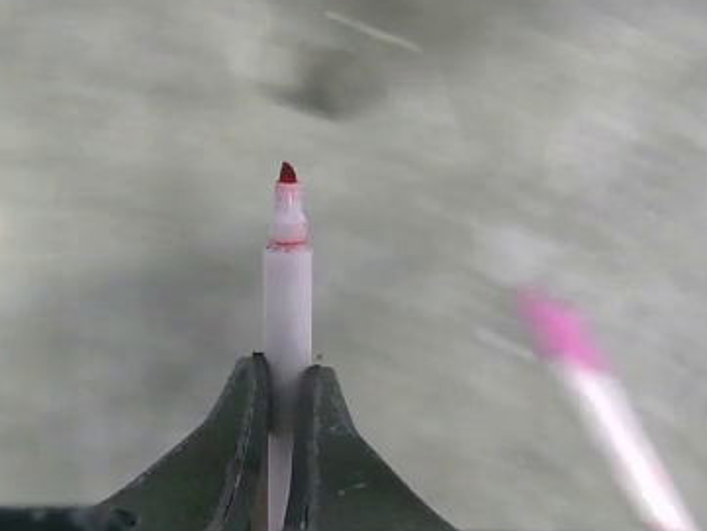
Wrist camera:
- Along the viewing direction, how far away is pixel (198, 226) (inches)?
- 9.7 in
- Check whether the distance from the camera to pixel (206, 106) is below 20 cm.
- No
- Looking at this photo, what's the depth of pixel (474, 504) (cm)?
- 28.6 cm
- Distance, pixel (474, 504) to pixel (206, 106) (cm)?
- 17.3 cm
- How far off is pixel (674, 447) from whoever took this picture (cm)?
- 32.5 cm
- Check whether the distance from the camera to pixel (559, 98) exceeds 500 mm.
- No
